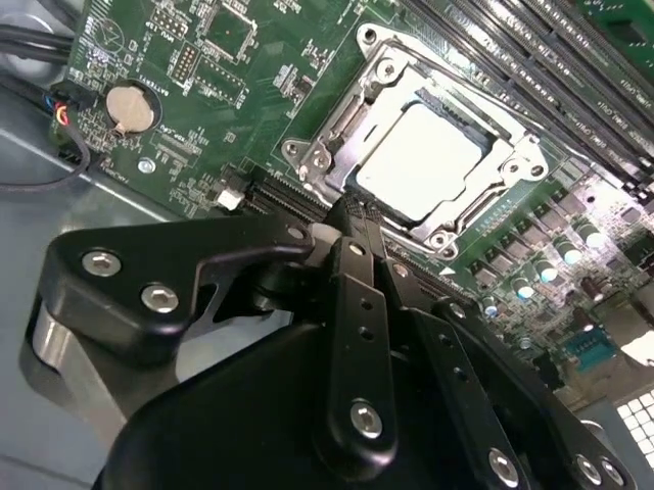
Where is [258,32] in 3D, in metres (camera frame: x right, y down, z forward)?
(-0.026, -0.081, 0.155)

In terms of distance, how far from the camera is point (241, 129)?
0.177 metres

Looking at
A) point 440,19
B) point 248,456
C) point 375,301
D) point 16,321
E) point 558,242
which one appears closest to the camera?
point 248,456

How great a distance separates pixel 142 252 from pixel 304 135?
0.375ft

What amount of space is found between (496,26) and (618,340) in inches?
6.40

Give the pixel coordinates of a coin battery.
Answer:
[128,107]

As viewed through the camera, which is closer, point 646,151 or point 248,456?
point 248,456

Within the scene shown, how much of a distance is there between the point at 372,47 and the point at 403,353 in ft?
0.383

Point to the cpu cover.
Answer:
(510, 169)

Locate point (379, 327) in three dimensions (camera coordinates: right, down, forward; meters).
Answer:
(0.012, 0.018, 0.087)

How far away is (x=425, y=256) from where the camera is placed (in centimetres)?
20.8

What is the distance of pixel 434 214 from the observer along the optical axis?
7.38 inches

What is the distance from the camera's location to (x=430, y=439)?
7.2 centimetres

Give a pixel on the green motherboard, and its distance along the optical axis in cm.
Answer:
(205,92), 16.9 cm

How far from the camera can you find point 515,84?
0.518 feet

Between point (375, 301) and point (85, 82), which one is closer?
point (375, 301)

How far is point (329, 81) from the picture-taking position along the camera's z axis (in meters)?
0.164

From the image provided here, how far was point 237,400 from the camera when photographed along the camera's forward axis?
6.4 centimetres

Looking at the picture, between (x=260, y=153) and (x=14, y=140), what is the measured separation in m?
0.108

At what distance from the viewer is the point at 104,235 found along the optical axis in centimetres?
7.6
